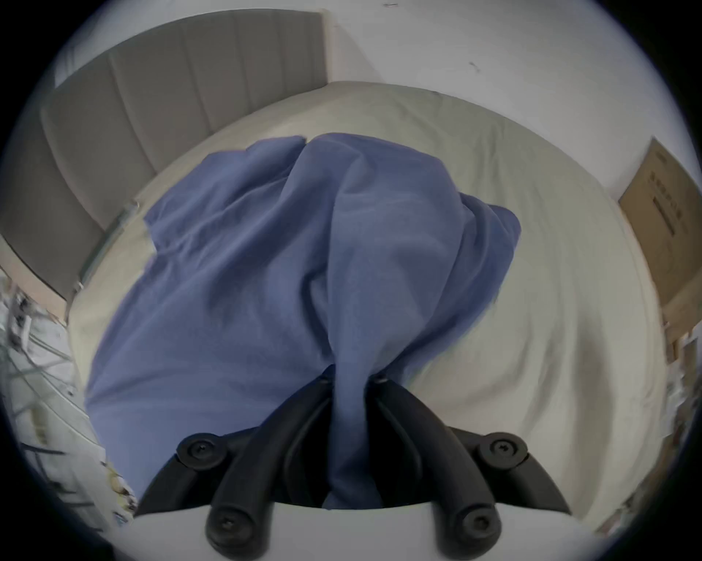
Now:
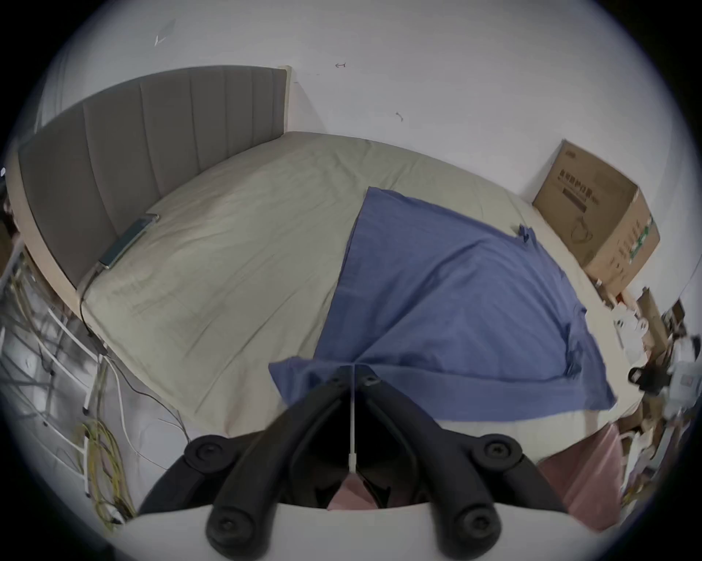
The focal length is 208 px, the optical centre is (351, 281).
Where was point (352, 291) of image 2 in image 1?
hidden
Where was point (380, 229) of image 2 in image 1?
[508, 246]
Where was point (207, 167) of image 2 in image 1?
[220, 126]
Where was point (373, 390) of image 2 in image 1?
on the gripper
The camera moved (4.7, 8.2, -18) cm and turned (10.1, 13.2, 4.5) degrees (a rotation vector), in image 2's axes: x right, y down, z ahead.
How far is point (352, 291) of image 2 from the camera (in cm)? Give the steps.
Same point in image 1: hidden, so can't triangulate
Depth ≈ 25.9 cm
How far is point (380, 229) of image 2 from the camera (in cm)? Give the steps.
Same point in image 1: (508, 246)
Lens distortion: too large to triangulate
Depth ≈ 36.0 cm
